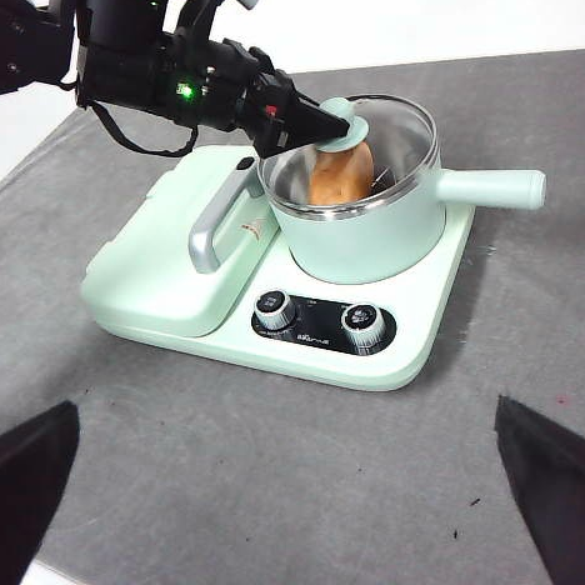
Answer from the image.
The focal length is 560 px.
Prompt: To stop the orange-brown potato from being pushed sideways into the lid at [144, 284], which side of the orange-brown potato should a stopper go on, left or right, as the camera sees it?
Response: left

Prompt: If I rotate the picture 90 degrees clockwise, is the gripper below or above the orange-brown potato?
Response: above

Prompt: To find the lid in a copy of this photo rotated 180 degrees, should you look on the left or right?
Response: right

